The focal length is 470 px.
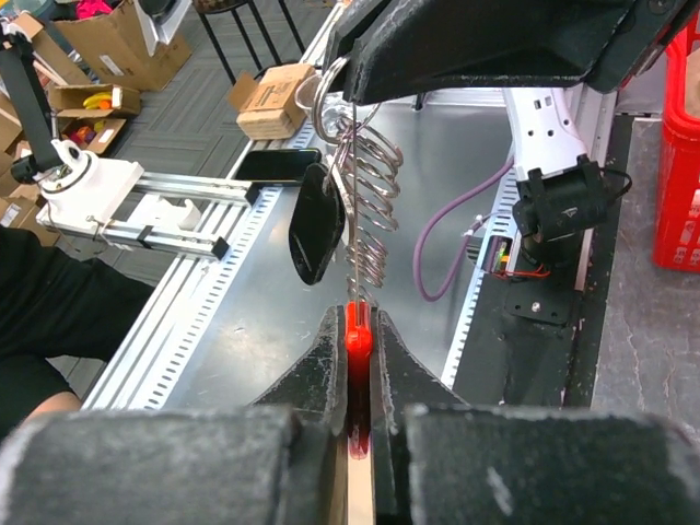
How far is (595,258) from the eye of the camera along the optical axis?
1.821 feet

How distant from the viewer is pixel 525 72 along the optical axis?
0.125 meters

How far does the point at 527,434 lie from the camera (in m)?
0.033

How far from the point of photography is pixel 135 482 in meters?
0.032

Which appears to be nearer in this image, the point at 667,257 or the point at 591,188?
the point at 591,188

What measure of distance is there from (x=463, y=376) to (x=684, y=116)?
0.322 meters

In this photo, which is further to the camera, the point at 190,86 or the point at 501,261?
the point at 190,86

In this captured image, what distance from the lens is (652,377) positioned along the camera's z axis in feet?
1.526

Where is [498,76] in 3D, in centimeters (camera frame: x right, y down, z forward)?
(3.9, -4.9, 12.1)

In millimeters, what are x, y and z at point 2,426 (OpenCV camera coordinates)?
(-595, 281, 822)

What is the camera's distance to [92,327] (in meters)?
0.967

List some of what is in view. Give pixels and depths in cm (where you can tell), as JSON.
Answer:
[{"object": "small black oblong fob", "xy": [316, 224]}, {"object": "bright red curved strip", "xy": [356, 338], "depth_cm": 11.3}, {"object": "grey metal oblong keyring", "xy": [369, 234]}]

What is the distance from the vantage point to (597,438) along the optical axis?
0.032m

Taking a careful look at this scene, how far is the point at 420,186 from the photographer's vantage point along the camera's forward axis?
0.691 metres

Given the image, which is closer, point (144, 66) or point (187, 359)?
point (187, 359)

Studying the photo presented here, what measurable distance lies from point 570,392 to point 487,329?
0.108m

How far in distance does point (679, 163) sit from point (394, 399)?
1.318 ft

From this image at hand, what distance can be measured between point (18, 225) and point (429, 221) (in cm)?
212.7
